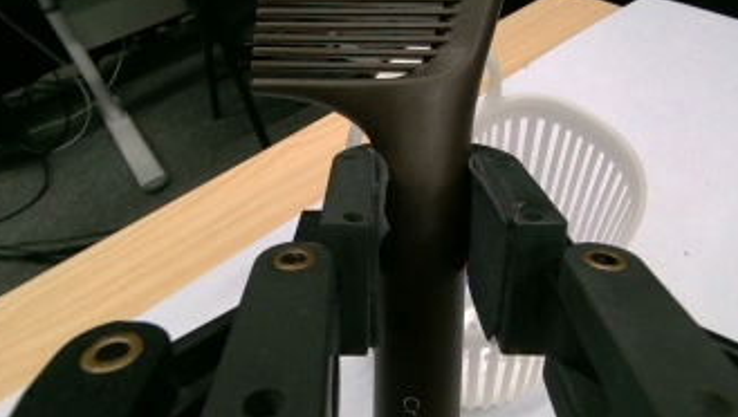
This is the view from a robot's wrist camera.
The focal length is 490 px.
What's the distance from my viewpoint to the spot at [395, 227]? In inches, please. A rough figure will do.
approx. 4 inches
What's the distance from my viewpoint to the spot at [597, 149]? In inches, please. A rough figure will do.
approx. 9 inches
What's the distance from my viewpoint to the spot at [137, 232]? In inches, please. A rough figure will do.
approx. 14 inches
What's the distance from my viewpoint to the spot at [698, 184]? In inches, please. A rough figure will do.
approx. 12 inches
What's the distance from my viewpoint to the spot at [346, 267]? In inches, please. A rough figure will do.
approx. 3 inches
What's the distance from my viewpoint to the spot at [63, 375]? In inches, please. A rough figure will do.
approx. 2 inches
